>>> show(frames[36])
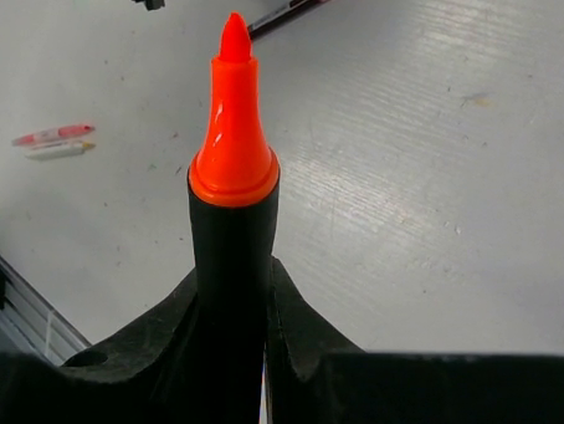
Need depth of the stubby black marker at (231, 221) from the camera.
Looks like 85 millimeters.
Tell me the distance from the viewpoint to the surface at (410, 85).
About 264 millimeters.
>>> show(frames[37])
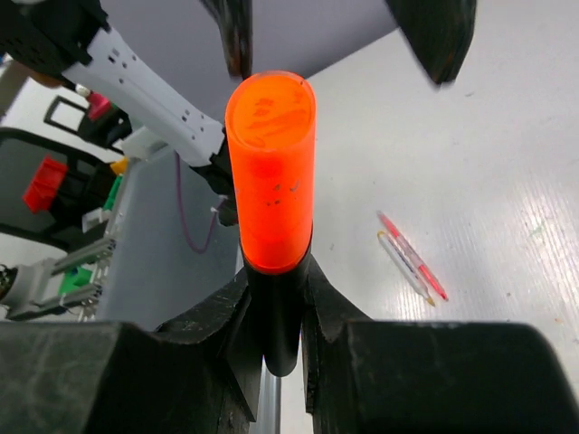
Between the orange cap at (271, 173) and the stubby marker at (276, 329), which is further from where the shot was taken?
The stubby marker is further.
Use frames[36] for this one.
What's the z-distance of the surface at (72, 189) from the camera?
Approximately 473 millimeters.
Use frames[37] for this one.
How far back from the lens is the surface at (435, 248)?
Depth: 420 millimeters.
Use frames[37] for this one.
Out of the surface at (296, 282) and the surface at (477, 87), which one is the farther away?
The surface at (477, 87) is further away.
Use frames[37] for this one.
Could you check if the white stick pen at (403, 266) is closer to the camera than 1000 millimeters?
yes
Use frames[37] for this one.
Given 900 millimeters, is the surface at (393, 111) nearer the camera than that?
yes
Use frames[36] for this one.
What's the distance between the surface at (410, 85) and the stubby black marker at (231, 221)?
207 millimeters or so.
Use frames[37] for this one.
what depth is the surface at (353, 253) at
Looks like 482 millimeters.
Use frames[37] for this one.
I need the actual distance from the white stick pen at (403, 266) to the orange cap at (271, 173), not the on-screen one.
Around 388 millimeters, point to point.
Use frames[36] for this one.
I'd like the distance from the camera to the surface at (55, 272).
I'd say 520 millimeters.
